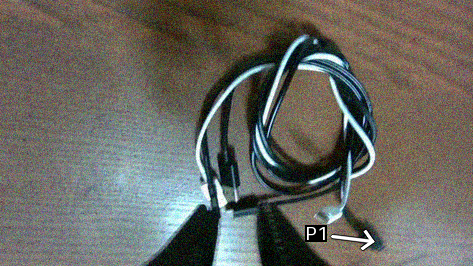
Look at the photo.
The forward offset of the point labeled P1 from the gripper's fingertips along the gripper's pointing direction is 9 cm.
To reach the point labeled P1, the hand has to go right.
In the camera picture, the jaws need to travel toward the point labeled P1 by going down.
